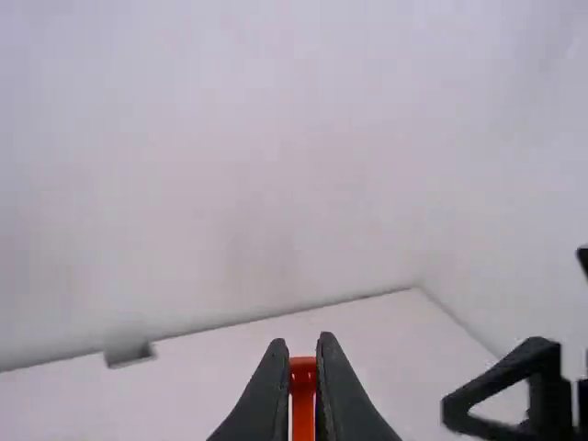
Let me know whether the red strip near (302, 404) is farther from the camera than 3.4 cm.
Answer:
Yes.
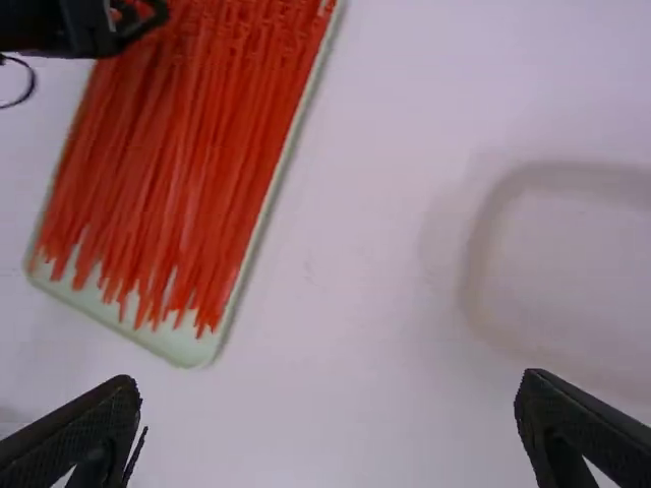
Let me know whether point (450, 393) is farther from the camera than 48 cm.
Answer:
No.
